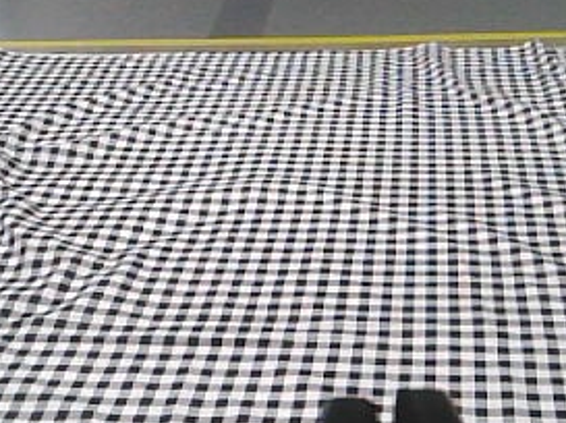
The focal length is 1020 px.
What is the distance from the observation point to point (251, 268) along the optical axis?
1005 millimetres

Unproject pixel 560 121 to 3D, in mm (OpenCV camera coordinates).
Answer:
(344, -112, 1255)

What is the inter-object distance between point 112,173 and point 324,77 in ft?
1.22

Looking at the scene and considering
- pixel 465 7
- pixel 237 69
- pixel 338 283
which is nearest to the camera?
pixel 338 283

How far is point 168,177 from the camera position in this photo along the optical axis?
1.19 meters

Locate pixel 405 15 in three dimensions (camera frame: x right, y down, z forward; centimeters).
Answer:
(38.2, -61.4, 321.3)

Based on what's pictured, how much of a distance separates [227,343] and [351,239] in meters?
0.20

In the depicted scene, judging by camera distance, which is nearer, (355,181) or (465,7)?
(355,181)

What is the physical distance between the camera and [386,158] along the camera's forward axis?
1193mm

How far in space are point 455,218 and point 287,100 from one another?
0.39m

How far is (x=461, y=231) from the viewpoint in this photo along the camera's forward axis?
1.04 meters

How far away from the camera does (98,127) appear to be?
1.33 meters

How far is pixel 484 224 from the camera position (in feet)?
3.42

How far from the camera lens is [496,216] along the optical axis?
1.06m

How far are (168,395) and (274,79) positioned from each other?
69.6cm

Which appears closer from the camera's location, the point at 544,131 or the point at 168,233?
the point at 168,233

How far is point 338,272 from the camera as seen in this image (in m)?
0.99

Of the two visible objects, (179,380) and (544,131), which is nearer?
(179,380)

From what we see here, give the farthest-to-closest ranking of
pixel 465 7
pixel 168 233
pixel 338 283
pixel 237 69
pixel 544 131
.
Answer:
1. pixel 465 7
2. pixel 237 69
3. pixel 544 131
4. pixel 168 233
5. pixel 338 283

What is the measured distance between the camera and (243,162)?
121.3 centimetres

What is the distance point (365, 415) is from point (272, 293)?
85.5cm

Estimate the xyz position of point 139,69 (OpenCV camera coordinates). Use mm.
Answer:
(-205, -204, 1512)

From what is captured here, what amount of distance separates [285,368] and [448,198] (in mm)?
328
